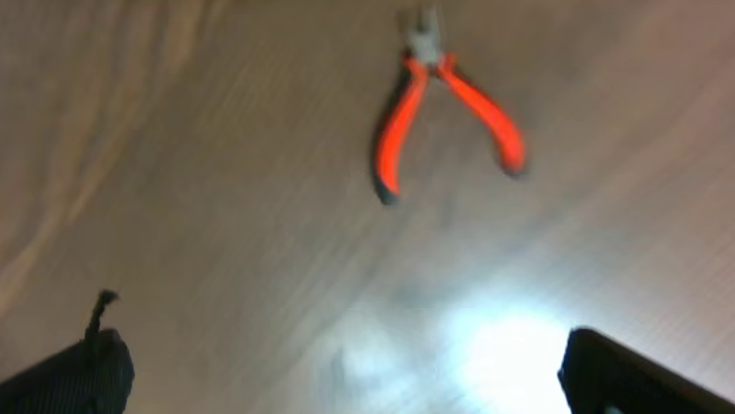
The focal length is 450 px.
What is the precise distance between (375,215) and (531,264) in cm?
10.0

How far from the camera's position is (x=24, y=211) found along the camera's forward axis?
27.1 cm

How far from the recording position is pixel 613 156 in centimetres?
27.0

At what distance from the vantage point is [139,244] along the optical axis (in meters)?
0.277

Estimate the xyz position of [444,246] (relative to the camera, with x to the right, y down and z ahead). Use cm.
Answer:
(4.7, 2.4, 27.9)

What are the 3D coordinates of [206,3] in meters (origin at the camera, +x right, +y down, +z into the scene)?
(-0.091, -0.115, 0.249)

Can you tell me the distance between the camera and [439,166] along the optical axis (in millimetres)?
269

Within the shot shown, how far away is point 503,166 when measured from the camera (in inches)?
10.62

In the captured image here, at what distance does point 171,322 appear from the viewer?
287 mm

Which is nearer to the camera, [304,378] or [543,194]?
[543,194]

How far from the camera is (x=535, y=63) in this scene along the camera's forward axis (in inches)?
10.17

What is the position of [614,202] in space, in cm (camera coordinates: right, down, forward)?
(14.6, -0.3, 27.5)

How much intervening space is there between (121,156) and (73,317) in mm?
114

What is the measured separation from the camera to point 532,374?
11.71 inches

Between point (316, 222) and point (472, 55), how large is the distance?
0.132m

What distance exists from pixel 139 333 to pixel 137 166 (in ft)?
0.363

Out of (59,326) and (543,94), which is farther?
(59,326)

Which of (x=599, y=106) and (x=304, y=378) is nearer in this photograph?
(x=599, y=106)

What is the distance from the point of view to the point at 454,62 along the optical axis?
257 millimetres

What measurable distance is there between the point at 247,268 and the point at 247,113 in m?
0.095

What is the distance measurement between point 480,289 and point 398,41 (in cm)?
15.7
